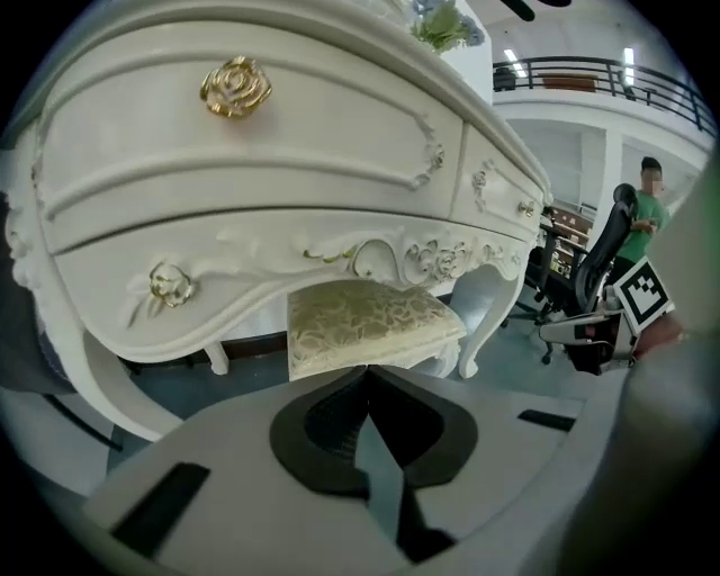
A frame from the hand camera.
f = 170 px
Q1. Point to a stool.
A1. column 366, row 320

Q2. what is distance of the spot at column 280, row 144 to the camera
I need it in cm. Roughly is fine.
A2. Approx. 7cm.

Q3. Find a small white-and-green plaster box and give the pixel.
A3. I can't find the small white-and-green plaster box in this picture.

